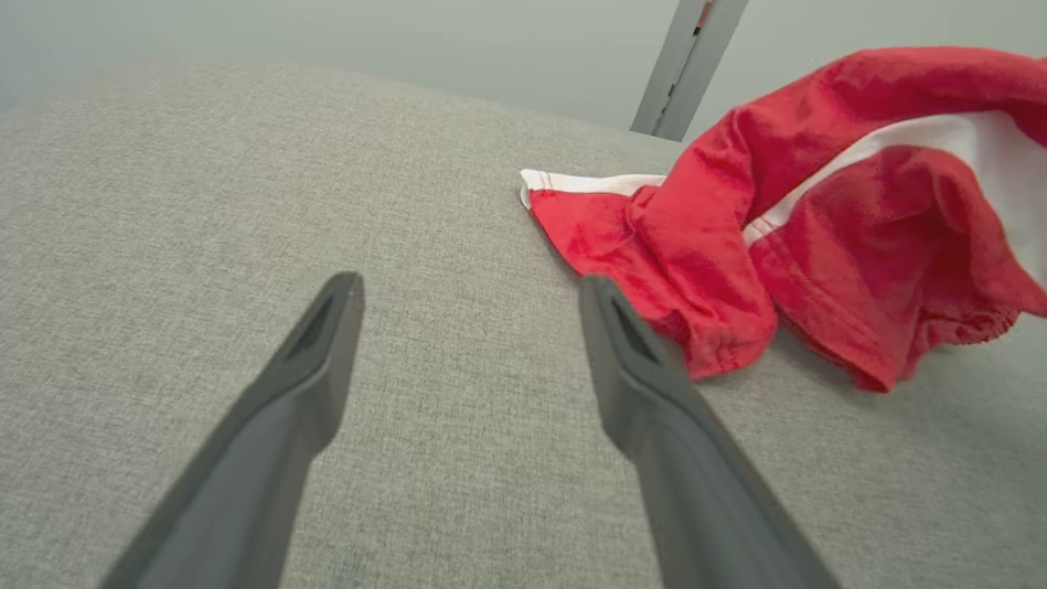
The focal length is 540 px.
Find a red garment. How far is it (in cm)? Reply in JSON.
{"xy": [918, 200], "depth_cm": 21.5}
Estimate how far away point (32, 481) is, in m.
0.158
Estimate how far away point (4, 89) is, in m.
0.792
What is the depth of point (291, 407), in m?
0.077
